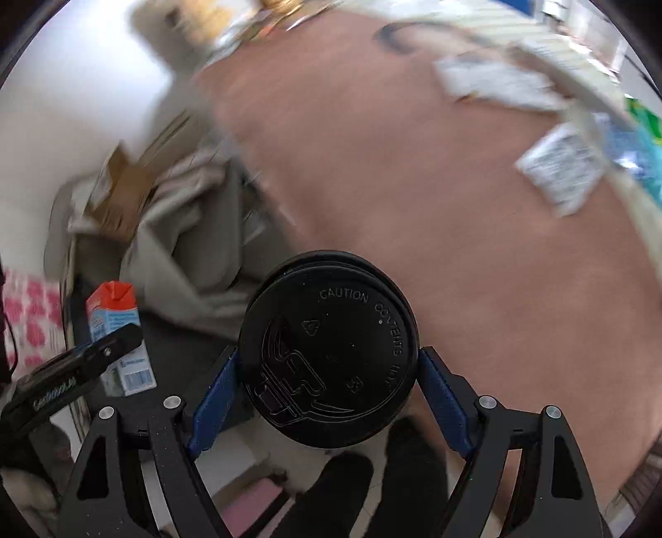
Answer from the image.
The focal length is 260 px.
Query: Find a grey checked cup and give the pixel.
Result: I don't see the grey checked cup anywhere in the frame.
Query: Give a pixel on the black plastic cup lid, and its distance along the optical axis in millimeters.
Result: <326, 352>, 102 mm
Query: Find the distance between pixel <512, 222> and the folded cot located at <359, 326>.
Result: I'd need a view that shows the folded cot, and this one doesn't.
